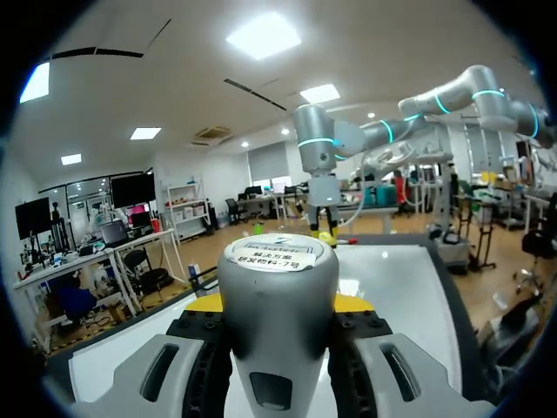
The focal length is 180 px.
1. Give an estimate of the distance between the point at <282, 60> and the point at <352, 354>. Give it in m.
Best guess: 2.636 m.
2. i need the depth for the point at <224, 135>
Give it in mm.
I'd say 4282 mm.
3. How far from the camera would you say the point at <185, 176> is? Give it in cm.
Approximately 459.3 cm.
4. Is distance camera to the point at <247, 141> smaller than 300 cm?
no
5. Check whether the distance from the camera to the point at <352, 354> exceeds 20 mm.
yes
